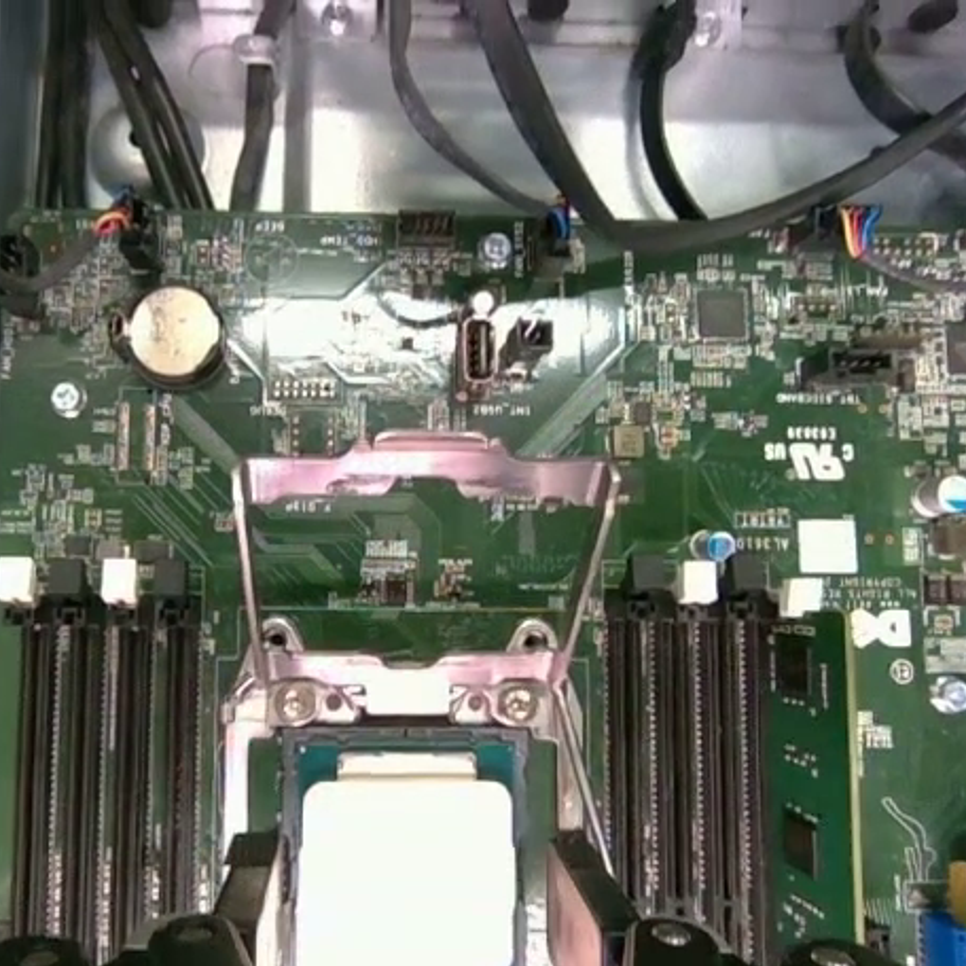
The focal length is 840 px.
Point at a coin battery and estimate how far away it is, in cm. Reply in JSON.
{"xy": [174, 331], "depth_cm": 18.1}
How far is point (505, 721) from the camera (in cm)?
17.6
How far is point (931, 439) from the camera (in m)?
0.189
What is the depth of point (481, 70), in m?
0.208
